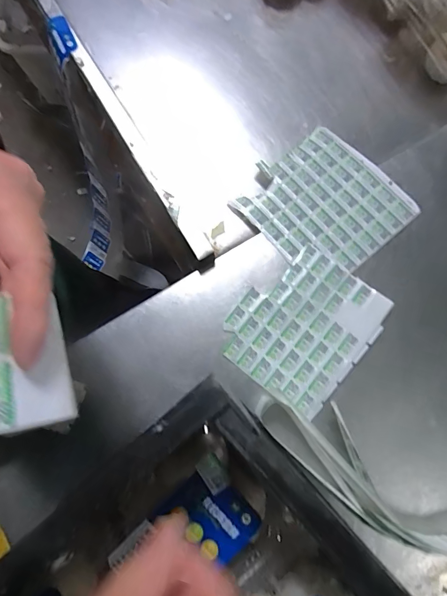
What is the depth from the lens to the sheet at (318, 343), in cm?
42.6
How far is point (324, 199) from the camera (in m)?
0.455
